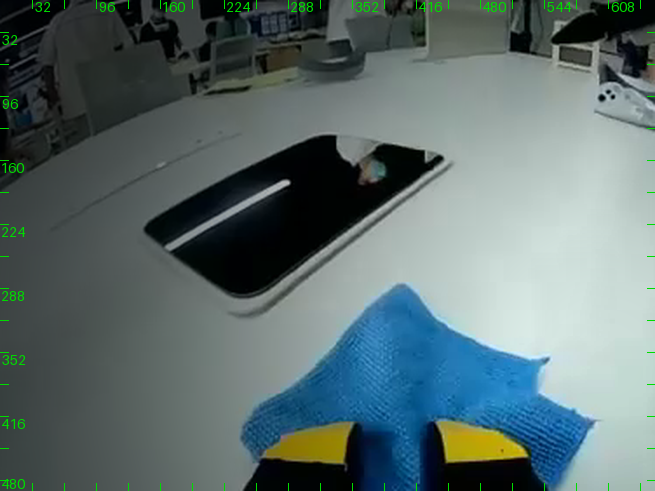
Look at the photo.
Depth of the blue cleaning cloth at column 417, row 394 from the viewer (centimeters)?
12.1 centimeters
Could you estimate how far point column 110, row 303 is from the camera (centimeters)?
21.2 centimeters
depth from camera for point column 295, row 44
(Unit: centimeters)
433.2 centimeters
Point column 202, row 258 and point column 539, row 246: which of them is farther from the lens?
point column 202, row 258
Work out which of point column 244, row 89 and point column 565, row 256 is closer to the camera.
point column 565, row 256
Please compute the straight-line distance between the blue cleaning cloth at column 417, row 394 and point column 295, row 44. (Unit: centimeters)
502.5 centimeters
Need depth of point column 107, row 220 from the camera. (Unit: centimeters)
32.5 centimeters
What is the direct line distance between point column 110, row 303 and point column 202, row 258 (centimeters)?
7.3 centimeters
